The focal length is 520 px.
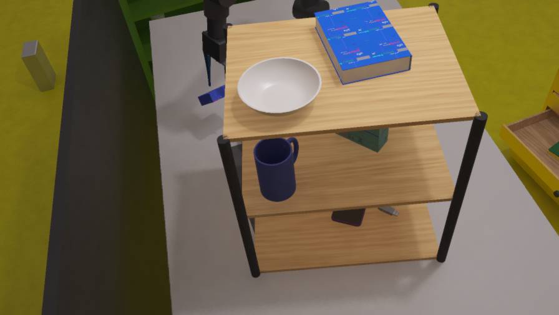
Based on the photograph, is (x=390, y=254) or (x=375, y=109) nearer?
(x=375, y=109)

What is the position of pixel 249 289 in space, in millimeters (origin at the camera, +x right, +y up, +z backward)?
(-64, -283, -1121)

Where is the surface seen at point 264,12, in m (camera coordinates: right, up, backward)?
(-0.053, 0.504, -1.815)

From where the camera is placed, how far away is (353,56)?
87.8cm

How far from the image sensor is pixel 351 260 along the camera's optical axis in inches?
44.68

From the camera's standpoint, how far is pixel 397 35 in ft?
2.97

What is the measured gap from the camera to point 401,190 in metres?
0.99

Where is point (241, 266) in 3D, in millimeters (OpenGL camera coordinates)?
(-84, -243, -1159)

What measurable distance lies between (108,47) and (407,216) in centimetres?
91.9

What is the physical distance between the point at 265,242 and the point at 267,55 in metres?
0.45

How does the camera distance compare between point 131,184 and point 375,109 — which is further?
point 131,184

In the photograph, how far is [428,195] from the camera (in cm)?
97.3

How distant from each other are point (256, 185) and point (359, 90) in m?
0.29

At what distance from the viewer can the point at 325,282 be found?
1116mm

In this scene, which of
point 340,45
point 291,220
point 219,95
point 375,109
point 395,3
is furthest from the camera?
point 395,3

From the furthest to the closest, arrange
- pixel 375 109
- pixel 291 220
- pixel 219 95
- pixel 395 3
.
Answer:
pixel 395 3 > pixel 219 95 > pixel 291 220 > pixel 375 109

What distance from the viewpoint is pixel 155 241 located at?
4.908ft

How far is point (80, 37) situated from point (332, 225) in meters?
0.71

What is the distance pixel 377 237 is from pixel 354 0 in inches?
38.42

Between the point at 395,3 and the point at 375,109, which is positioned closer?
the point at 375,109

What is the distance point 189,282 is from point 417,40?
69.2cm

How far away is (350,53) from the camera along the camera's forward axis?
885 mm

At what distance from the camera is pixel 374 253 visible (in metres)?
1.14
